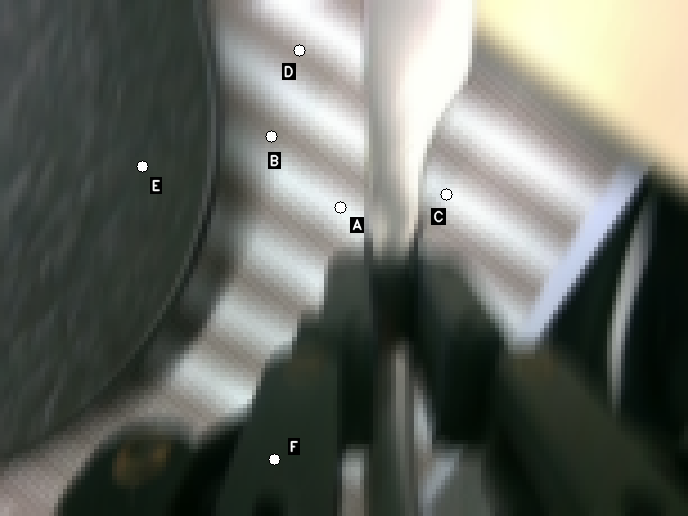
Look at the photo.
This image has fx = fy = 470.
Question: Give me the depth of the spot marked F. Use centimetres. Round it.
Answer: 5

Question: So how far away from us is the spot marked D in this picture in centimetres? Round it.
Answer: 15

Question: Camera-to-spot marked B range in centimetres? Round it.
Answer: 15

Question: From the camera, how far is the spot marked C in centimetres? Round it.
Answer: 15

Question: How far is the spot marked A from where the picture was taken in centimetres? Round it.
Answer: 15

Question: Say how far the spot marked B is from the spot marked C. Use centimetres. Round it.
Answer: 6

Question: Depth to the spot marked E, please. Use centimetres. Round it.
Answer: 14

